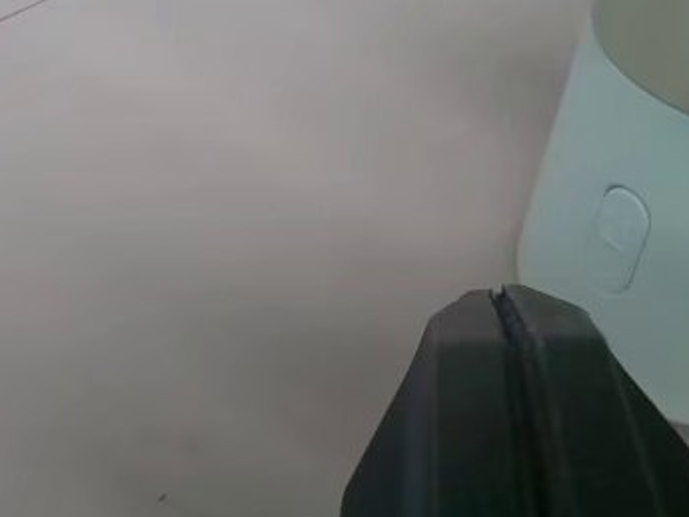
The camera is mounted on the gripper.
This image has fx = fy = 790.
Operator: Which lies at a shorter distance from the camera: point (36, 504) or point (374, 254)?
Robot: point (36, 504)
Operator: At what distance from the camera does point (352, 126) appear? In inches, please.
Robot: 8.1 inches
Operator: Work out whether point (404, 290) or point (546, 334) is the more distant one.
Robot: point (404, 290)
Operator: How much further from the camera does point (72, 200) appear to be than point (604, 84)? In inches, please.
Robot: 2.5 inches
Operator: How far apart, point to point, are point (72, 200) and point (36, 504)? In inches, please.
Robot: 3.1 inches
